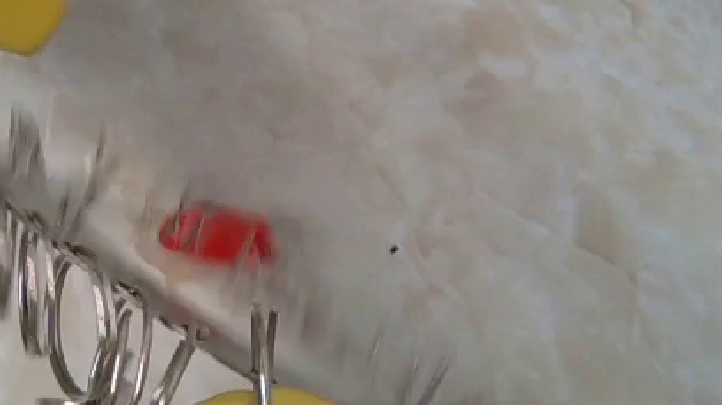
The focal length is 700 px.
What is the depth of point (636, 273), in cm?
31.6
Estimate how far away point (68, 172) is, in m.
0.306
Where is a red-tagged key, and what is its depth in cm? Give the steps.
Location: (209, 232)
Opposite edges: (163, 223), (275, 247)
Apparent span = √((275 - 163)² + (247 - 223)²) = 115 px
Physical span ≈ 4.9 cm
Distance = focal length × physical span / apparent span = 700 × 4.9 / 115 = 29.8 cm
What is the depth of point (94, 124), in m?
0.321
